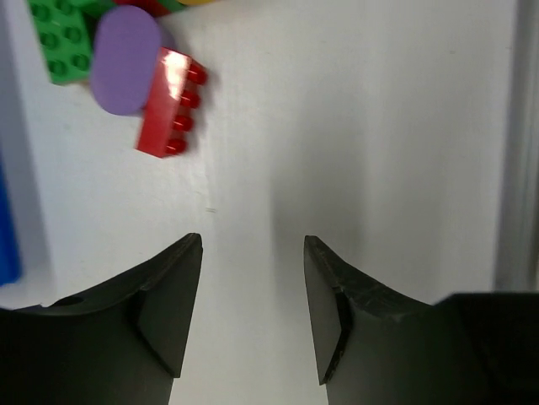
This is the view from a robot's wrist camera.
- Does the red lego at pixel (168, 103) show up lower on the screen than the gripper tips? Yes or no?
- No.
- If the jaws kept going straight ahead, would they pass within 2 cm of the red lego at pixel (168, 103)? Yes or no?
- No.
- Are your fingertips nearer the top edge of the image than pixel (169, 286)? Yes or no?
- Yes.
